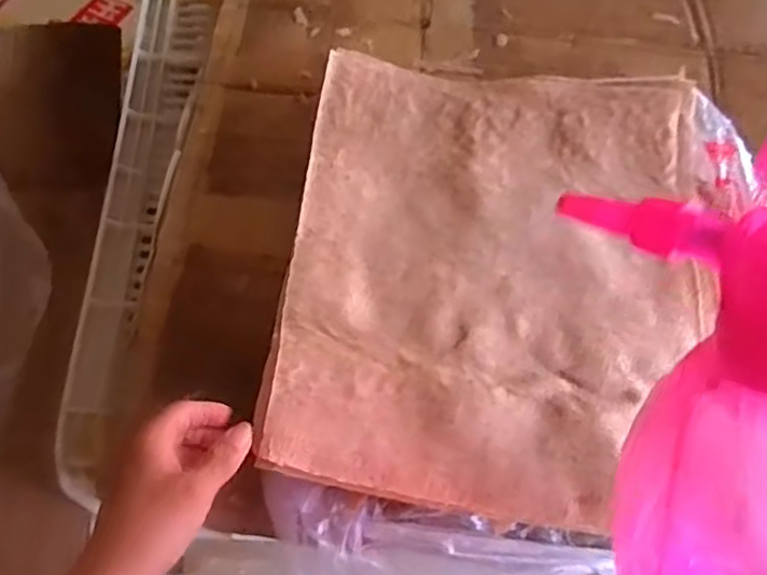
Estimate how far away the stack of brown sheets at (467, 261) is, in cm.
51.6
